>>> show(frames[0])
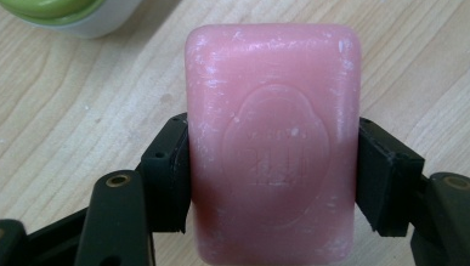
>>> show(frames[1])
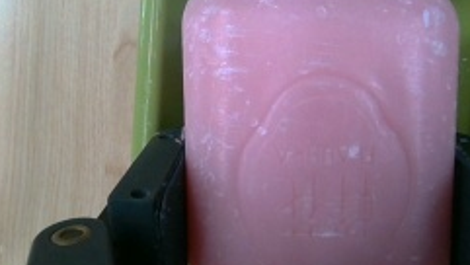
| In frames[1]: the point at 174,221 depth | 7 cm |
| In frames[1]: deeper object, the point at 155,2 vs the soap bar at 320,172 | The point at 155,2 |
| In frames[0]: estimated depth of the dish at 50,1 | 8 cm |
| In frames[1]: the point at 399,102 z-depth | 7 cm |
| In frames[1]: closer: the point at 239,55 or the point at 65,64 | The point at 239,55 |
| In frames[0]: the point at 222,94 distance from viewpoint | 7 cm |
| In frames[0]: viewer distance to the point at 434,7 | 10 cm |
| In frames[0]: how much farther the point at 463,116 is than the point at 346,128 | 4 cm |
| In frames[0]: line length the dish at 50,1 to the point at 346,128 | 9 cm |
